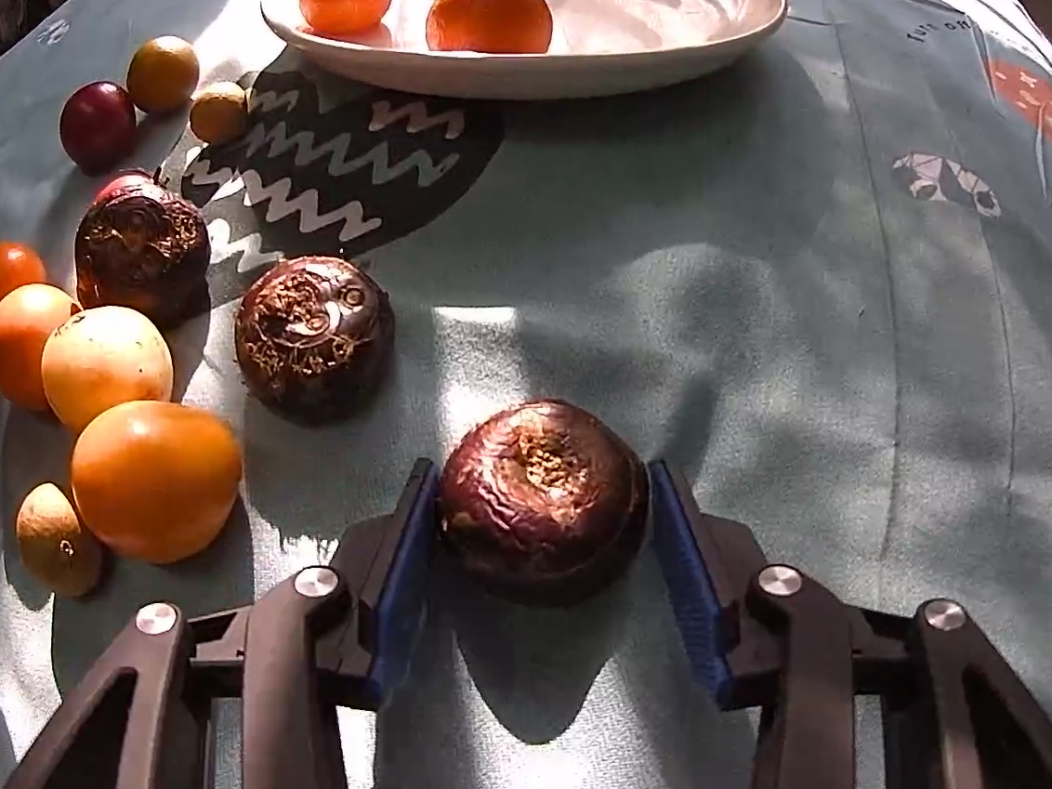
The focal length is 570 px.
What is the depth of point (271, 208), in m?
0.18
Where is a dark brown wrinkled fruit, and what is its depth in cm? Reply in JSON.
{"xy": [540, 487], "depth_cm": 10.6}
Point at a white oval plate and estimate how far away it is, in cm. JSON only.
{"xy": [653, 1], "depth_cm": 26.3}
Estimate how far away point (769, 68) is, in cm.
23.5
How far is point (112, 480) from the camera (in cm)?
8.7
